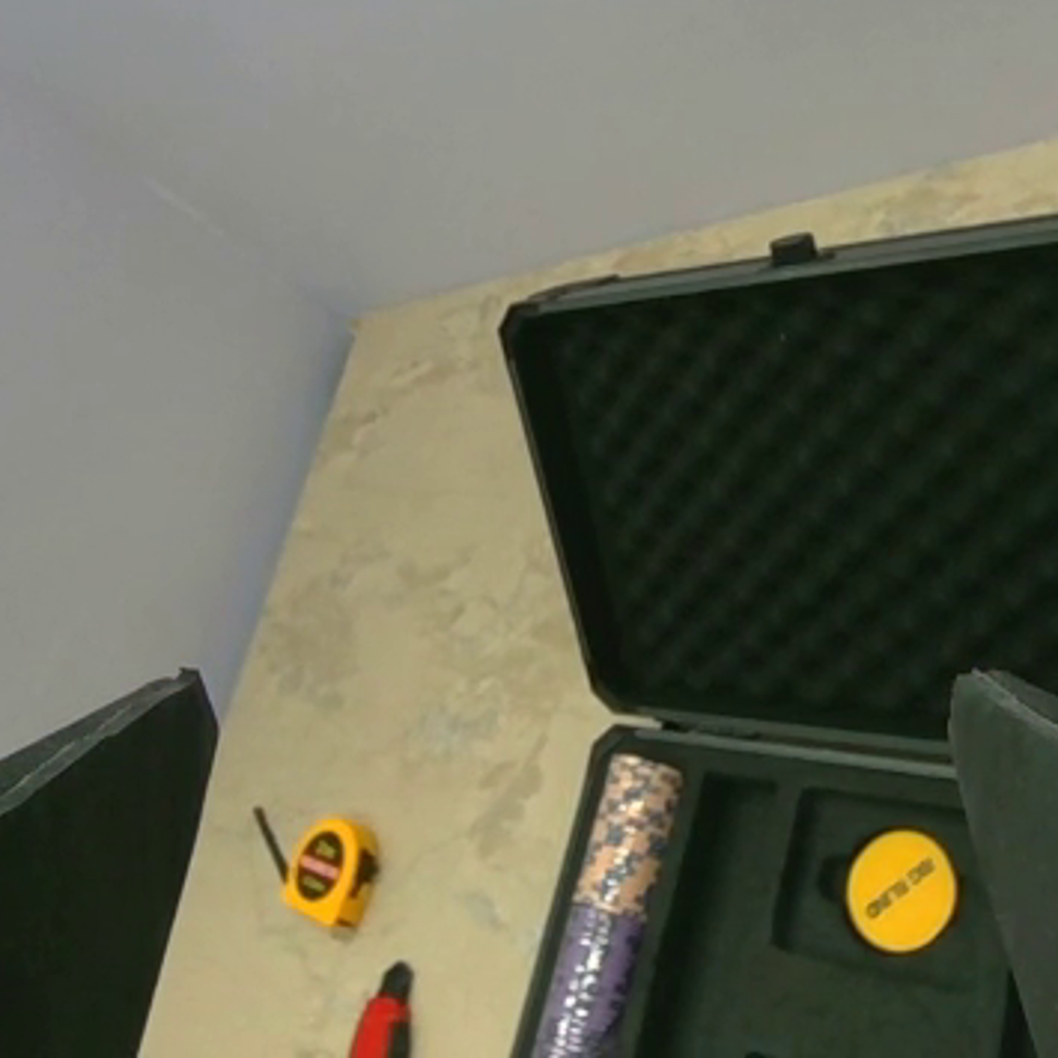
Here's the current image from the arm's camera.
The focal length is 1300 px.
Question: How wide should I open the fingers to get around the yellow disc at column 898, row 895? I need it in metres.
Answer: Something like 0.049 m.

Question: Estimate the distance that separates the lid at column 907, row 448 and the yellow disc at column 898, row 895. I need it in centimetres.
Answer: approx 18.6 cm

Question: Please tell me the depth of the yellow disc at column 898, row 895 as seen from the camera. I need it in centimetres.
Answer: Roughly 53.2 cm.

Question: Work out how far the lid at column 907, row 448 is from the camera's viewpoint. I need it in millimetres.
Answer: Approximately 521 mm.

